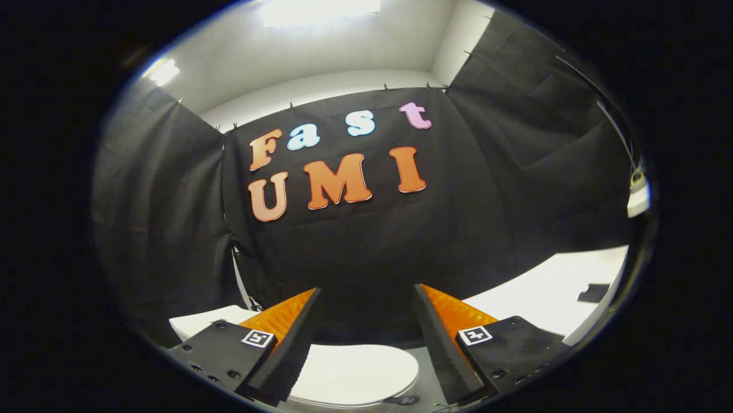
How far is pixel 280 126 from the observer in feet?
4.303

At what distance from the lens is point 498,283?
1.002m

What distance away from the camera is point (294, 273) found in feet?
3.760

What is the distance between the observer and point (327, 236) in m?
1.141

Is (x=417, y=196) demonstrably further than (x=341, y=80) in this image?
No

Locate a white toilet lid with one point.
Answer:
(355, 375)

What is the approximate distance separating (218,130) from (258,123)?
1.366ft

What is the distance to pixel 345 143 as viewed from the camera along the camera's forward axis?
1.209m

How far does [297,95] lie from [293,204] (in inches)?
64.84

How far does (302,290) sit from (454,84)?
2143mm

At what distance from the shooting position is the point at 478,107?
1.040 m

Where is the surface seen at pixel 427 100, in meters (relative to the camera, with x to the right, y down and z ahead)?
(0.471, -0.967, 1.254)

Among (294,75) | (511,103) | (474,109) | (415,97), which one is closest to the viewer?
(511,103)

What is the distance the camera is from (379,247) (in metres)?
1.098

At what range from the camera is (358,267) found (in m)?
1.096

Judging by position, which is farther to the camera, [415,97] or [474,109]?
[415,97]

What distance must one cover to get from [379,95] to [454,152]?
788mm

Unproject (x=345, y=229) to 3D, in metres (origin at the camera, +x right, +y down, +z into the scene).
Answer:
(-0.126, 0.154, 1.136)
